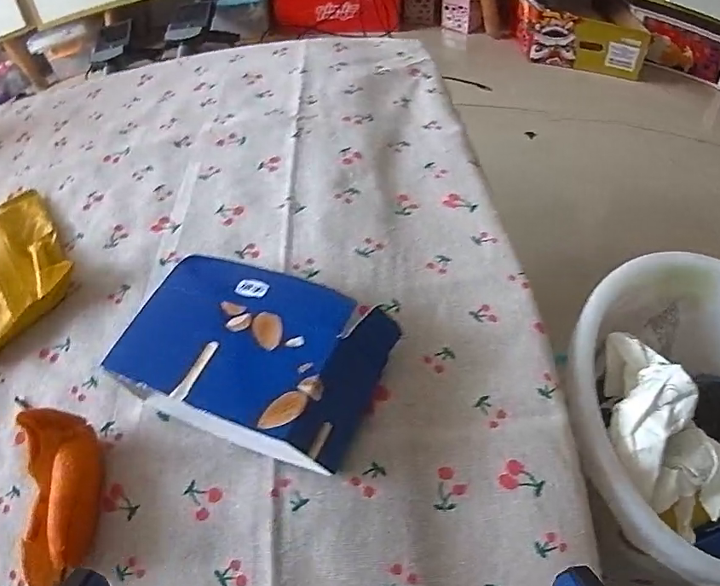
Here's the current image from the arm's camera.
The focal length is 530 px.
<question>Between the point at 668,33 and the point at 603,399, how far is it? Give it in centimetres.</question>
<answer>124.1 centimetres.</answer>
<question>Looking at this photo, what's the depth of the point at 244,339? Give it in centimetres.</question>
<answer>19.7 centimetres.</answer>
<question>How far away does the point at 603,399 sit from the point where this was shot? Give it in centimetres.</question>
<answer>25.6 centimetres.</answer>
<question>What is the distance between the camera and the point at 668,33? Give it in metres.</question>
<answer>1.033 metres.</answer>
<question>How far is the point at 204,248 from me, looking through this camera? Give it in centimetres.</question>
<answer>25.8 centimetres.</answer>
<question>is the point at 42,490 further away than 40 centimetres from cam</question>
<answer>No.</answer>
